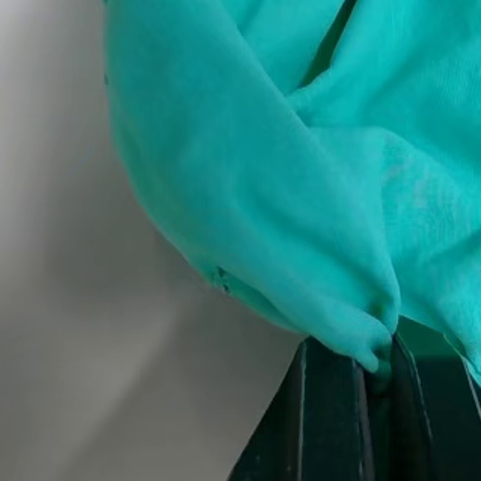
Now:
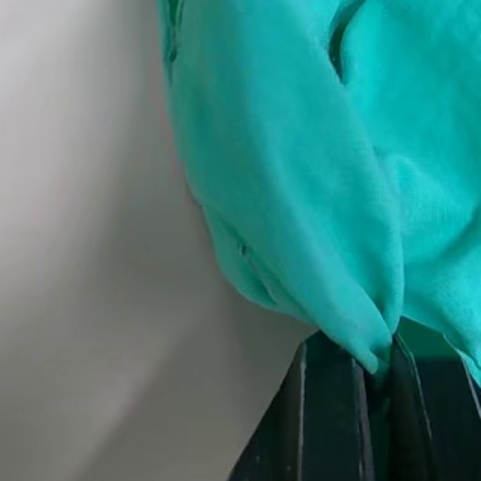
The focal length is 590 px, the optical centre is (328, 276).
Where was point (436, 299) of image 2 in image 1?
moved
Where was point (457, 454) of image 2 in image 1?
on the gripper
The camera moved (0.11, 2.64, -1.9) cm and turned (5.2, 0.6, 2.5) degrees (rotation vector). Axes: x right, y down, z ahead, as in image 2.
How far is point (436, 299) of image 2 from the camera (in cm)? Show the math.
Match in image 1: it moved, so can't triangulate
Estimated depth ≈ 10.2 cm
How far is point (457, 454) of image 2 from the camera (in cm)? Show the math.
Match in image 1: it moves with the camera, so can't triangulate
Estimated depth ≈ 6.5 cm
